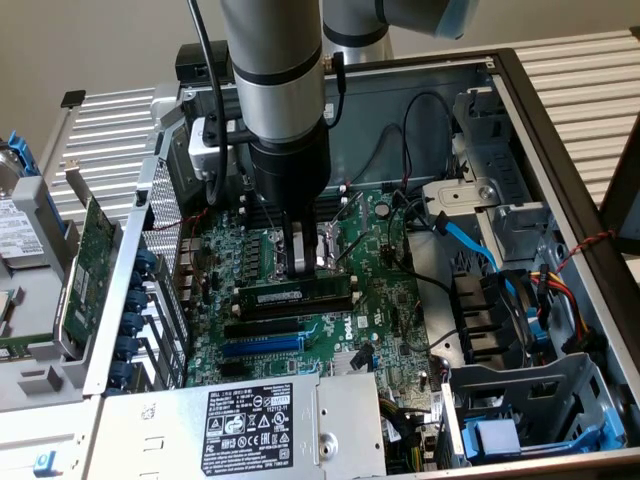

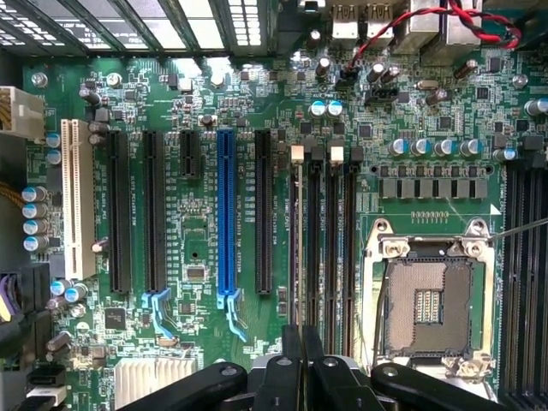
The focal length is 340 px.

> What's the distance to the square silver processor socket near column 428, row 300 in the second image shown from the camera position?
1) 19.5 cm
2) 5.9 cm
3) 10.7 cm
1)
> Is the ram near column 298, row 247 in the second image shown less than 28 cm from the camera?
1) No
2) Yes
2)
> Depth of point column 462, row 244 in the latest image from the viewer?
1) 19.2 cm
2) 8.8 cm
1)
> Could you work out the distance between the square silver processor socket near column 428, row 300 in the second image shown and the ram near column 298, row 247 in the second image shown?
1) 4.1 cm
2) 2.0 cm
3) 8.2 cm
3)
